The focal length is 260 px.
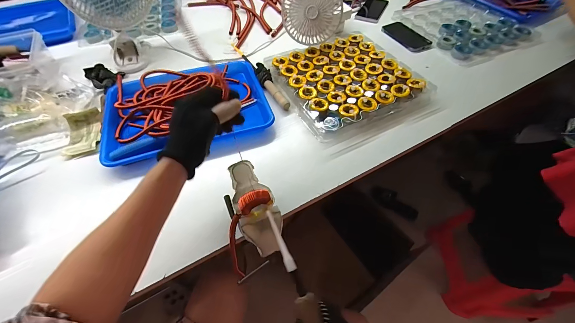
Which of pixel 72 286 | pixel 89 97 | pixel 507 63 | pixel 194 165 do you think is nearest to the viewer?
pixel 72 286

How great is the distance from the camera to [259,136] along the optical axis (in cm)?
53.8

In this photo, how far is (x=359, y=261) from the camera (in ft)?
2.525

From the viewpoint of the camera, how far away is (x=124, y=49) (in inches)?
27.73

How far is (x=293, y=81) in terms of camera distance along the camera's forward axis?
57.9 cm

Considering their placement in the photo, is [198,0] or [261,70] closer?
[261,70]

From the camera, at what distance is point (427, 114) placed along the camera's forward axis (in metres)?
0.562

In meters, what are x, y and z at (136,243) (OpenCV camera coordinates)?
(-0.167, 0.091, 0.284)

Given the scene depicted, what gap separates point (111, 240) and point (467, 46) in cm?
88.3

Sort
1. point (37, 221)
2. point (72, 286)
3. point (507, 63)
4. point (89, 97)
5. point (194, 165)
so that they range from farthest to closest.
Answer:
point (507, 63), point (89, 97), point (37, 221), point (194, 165), point (72, 286)

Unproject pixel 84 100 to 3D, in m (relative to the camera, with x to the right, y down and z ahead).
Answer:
(-0.457, -0.138, 0.577)

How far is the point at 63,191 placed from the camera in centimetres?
47.8

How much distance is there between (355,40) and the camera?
2.259 ft

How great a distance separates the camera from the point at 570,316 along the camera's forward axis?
0.875 meters

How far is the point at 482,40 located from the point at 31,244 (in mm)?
1097

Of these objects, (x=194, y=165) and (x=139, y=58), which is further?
(x=139, y=58)

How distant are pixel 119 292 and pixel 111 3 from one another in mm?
566

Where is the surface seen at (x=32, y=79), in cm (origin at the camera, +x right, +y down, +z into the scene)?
(-54.3, -17.5, 54.7)

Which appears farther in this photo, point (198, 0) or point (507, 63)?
point (198, 0)

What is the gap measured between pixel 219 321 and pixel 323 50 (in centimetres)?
64.0

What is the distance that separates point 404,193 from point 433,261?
446 millimetres

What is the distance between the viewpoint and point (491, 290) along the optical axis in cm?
84.4

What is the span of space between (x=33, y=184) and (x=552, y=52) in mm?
1235
